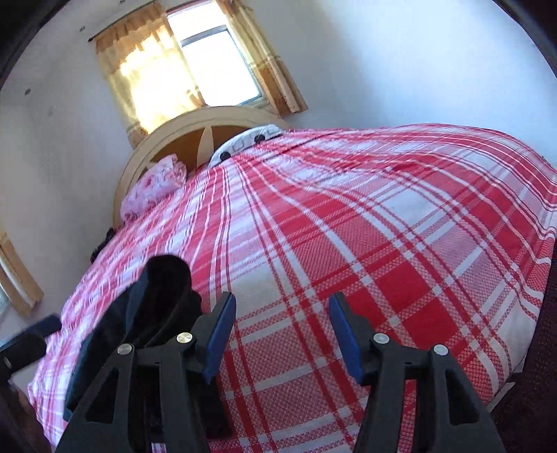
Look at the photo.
1. Depth of point x=243, y=95 from the viewer? Report lengths in centimetres.
About 159.8 cm.
2. Depth of point x=145, y=110 from the viewer? Report lengths in centimetres.
About 132.4 cm.
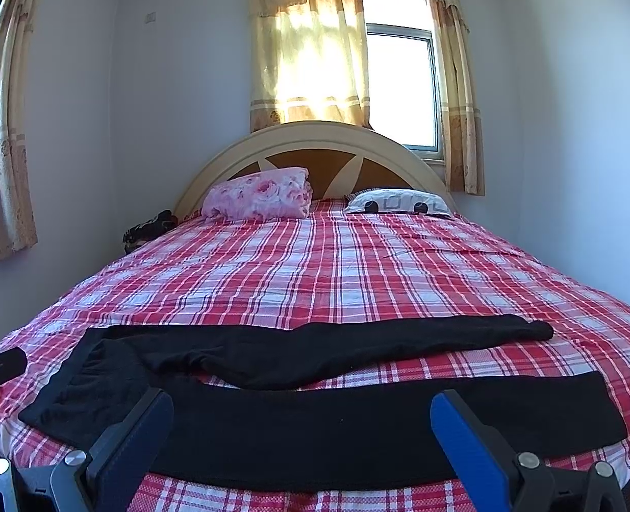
3. Depth of point x=72, y=77 from the viewer? Report lengths in centimetres.
About 128.0 cm.
4. Depth of point x=296, y=458 from the viewer? Report lengths in centimetres.
About 25.3 cm.
